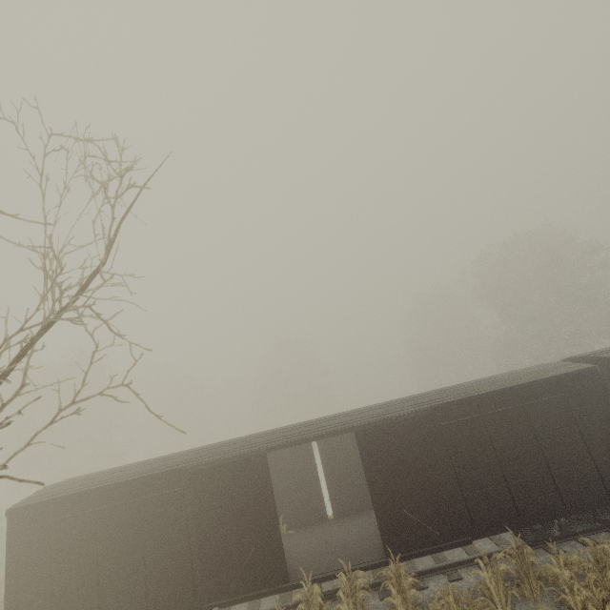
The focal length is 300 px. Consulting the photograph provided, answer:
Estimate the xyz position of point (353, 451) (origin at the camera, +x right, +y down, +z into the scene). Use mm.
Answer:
(1942, 5902, 12305)

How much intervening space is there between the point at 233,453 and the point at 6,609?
7.29 meters

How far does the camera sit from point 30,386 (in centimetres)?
3422

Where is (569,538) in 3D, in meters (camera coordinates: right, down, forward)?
(8.05, 7.12, 9.28)

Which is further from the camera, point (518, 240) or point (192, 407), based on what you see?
point (192, 407)

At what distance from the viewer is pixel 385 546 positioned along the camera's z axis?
8.53 m

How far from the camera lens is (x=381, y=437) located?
9.28 metres

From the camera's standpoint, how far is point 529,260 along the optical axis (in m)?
33.5

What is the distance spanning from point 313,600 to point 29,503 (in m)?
8.75

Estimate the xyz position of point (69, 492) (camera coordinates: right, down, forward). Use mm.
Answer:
(-7233, 5742, 9352)

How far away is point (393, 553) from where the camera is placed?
848 centimetres

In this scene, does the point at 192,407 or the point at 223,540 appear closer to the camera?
the point at 223,540

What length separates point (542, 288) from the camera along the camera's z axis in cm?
3044

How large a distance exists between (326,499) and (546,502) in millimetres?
15193

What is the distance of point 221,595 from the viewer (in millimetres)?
8375

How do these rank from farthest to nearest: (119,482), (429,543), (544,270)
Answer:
(544,270)
(119,482)
(429,543)

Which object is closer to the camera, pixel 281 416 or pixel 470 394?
pixel 470 394

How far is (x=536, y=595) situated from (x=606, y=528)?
12.4 ft

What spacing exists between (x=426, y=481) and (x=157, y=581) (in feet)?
26.6

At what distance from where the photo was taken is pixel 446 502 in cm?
877

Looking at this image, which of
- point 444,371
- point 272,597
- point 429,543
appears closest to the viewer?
point 429,543
